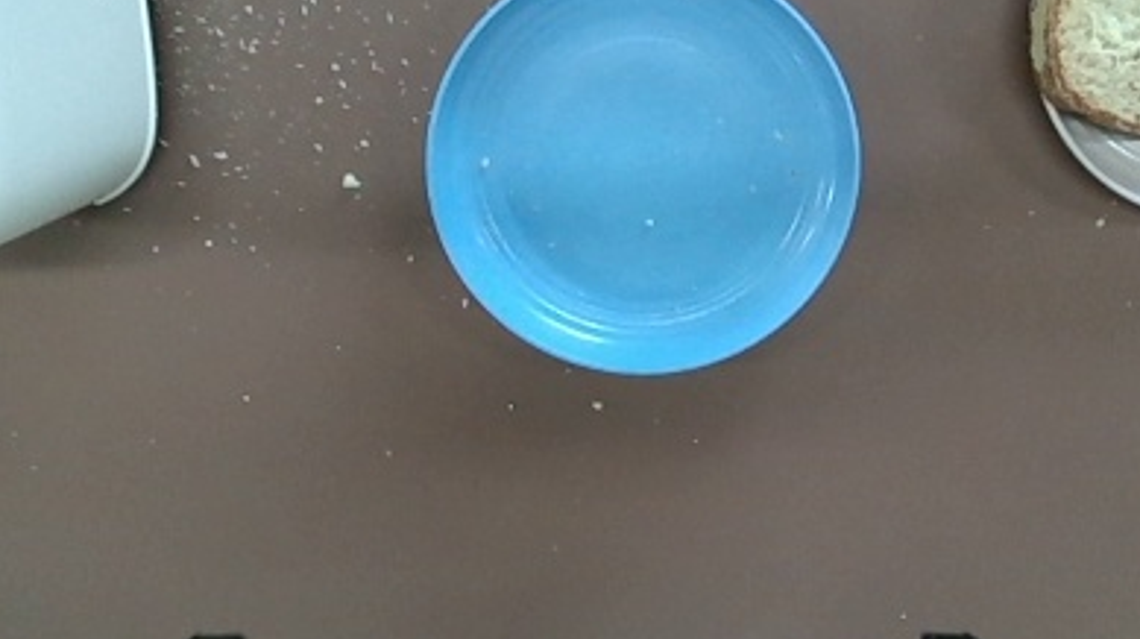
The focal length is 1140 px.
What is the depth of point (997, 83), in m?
0.54
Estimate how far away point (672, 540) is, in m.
0.59
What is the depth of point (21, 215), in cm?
42.0
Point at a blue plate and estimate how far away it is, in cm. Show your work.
Location: (646, 127)
Edges: (451, 65), (834, 256)
Size in pixels = √((834 − 451)² + (256 − 65)²) = 428 px
Real size ≈ 19.6 cm
Depth = focal length × real size ÷ size in pixels = 1140 × 19.6 ÷ 428 = 52.2 cm
